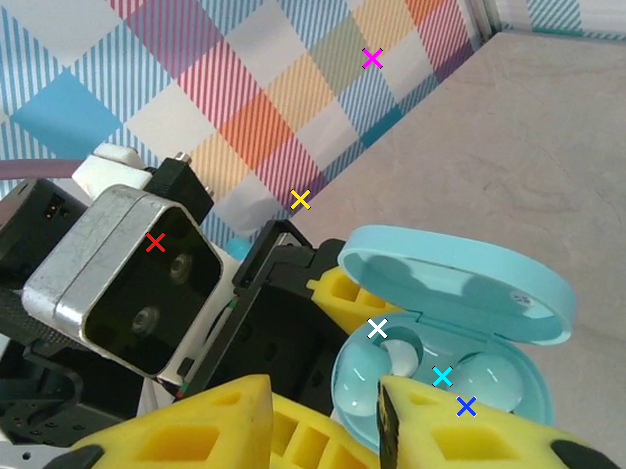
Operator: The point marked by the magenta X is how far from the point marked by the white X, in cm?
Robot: approximately 64.4cm
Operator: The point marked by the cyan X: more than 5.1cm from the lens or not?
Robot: yes
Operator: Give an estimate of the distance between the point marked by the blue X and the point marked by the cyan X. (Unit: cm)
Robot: approximately 5.0cm
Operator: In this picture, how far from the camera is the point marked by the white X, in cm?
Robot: approximately 13.0cm
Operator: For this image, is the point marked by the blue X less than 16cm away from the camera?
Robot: yes
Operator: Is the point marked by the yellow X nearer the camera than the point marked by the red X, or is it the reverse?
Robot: the point marked by the red X
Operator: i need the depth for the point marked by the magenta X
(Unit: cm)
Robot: approximately 69.2cm
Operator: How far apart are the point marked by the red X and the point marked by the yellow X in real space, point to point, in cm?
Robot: approximately 63.7cm
